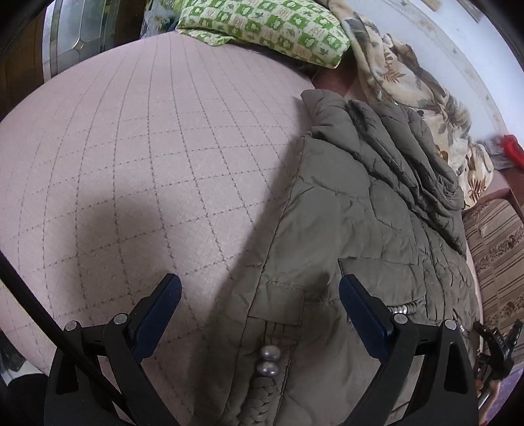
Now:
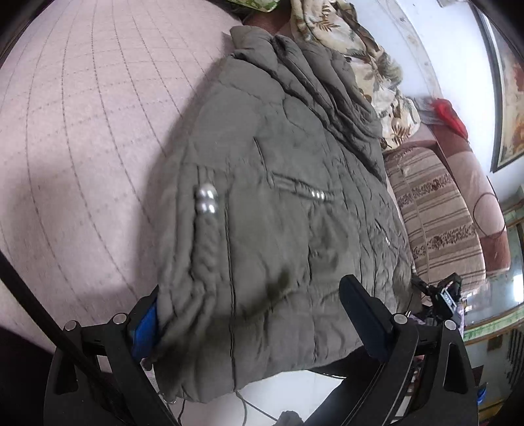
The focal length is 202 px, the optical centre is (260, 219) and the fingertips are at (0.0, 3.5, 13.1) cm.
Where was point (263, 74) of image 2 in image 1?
[346, 157]
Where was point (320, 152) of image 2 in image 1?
[407, 251]
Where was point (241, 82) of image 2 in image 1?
[324, 175]
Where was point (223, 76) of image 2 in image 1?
[305, 170]
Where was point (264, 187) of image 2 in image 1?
[340, 333]
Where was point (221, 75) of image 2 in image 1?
[302, 169]
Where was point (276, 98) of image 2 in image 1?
[363, 189]
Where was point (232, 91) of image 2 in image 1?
[315, 193]
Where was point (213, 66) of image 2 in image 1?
[290, 146]
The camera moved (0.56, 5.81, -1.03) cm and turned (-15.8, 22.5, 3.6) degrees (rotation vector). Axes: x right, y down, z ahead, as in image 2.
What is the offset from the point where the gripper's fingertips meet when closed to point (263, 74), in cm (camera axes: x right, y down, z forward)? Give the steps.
Match in image 1: (346, 157)
Lens distortion: too large to triangulate
Estimated depth ≈ 22.2 cm
Right of the camera ≈ 0.4 cm
Down from the camera ≈ -19.5 cm
Offset = (right, down, depth) - fingertips = (0.4, -19.5, 22.2) - (0.0, 3.5, 13.1) = (0.4, -23.0, 9.1) cm
Would closing now pinch that exact spot? no
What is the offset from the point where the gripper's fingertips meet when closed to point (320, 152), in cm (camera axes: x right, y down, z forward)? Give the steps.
Match in image 1: (407, 251)
Lens distortion: too large to triangulate
Estimated depth ≈ 24.9 cm
Right of the camera ≈ 7.9 cm
Down from the camera ≈ -8.8 cm
Offset = (right, down, depth) - fingertips = (7.9, -8.8, 24.9) - (0.0, 3.5, 13.1) = (7.9, -12.3, 11.8) cm
Would closing now pinch that exact spot? no
